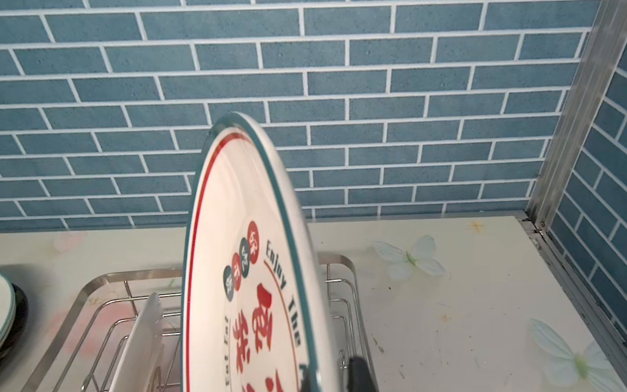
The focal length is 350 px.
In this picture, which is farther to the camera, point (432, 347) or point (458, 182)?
point (458, 182)

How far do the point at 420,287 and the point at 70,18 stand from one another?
600 millimetres

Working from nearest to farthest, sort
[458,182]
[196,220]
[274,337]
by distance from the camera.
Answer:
[274,337] → [196,220] → [458,182]

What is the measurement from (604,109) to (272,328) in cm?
59.8

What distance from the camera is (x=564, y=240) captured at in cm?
60.2

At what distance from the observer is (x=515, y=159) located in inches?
23.55

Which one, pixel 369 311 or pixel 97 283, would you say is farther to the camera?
pixel 369 311

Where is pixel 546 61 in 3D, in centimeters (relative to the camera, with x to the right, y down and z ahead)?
(35.3, -19.0, 49.7)

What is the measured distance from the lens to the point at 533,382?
40.9 centimetres

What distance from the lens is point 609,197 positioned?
1.627 feet

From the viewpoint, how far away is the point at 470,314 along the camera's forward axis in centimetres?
48.1

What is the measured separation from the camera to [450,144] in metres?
0.580

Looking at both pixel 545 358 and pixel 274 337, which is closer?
pixel 274 337

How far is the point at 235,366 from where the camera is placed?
18.6 cm

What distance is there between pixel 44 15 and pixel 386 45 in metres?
0.465

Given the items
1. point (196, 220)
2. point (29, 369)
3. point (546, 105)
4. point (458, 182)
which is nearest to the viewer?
point (196, 220)

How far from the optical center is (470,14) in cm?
46.1

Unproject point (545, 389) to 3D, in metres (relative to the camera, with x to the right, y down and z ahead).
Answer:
(0.271, 0.211, 0.403)

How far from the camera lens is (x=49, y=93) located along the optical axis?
0.539 meters

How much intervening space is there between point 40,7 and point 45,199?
32.6 cm

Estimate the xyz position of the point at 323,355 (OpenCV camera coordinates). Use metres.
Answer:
(0.002, 0.030, 0.072)

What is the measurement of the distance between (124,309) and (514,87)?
661mm

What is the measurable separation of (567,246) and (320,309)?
69.0cm
